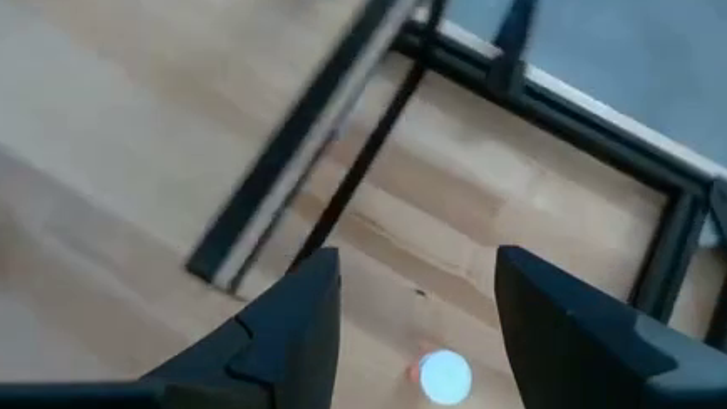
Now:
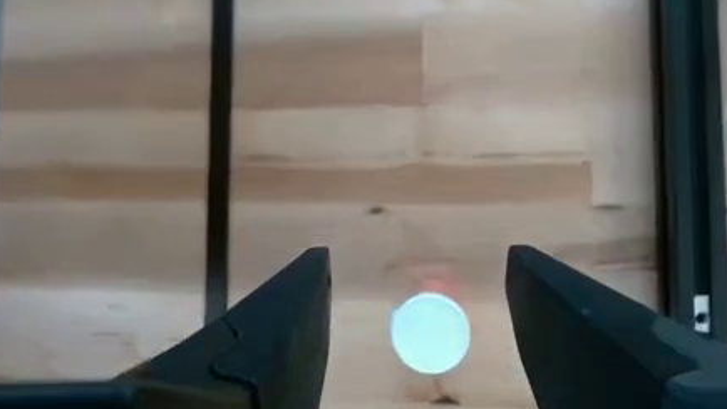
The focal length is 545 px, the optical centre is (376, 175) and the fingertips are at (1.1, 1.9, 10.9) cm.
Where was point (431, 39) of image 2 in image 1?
[507, 208]
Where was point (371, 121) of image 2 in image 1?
[446, 236]
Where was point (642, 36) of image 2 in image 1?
[630, 279]
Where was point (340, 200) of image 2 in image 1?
[401, 273]
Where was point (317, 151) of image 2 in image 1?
[405, 236]
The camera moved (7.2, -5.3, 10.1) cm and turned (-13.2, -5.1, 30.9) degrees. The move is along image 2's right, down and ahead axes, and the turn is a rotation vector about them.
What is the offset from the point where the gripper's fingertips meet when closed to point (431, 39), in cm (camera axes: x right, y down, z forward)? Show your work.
Same point in image 1: (507, 208)
Lens distortion: small
Without the rotation = (507, 208) rotated by (13.2, 5.1, -30.9) degrees = (526, -3)
Parallax in x = 526 - 431 = 95 px
Pixels from centre = 526 - 376 = 150 px
Depth = (focal length * move right - pixels from centre * move ahead) / parallax = (545 * 7.2 - 150 * 10.1) / 95 = (3924 - 1515) / 95 = 2409 / 95 = 25.4 cm
Right of the camera = (x - centre x) * depth / focal length = (431 - 376) * 25.4 / 545 = 2.6 cm
Down from the camera = (y - centre y) * depth / focal length = (39 - 175) * 25.4 / 545 = -6.3 cm
From the fingertips = (right, down, depth) - fingertips = (2.6, -6.3, 25.4) - (1.1, 1.9, 10.9) = (1.5, -8.2, 14.5) cm
Between the fingers? no
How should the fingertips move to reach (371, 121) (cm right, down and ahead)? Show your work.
Same point in image 1: (446, 236)
Lens distortion: small
Without the rotation = (446, 236) rotated by (13.2, 5.1, -30.9) degrees = (483, 57)
Parallax in x = 483 - 371 = 112 px
Pixels from centre = 483 - 376 = 107 px
Depth = (focal length * move right - pixels from centre * move ahead) / parallax = (545 * 7.2 - 107 * 10.1) / 112 = (3924 - 1080.7) / 112 = 2843.3 / 112 = 25.4 cm
Right of the camera = (x - centre x) * depth / focal length = (371 - 376) * 25.4 / 545 = -0.2 cm
Down from the camera = (y - centre y) * depth / focal length = (121 - 175) * 25.4 / 545 = -2.5 cm
From the fingertips = (right, down, depth) - fingertips = (-0.2, -2.5, 25.4) - (1.1, 1.9, 10.9) = (-1.3, -4.4, 14.5) cm
Between the fingers? no
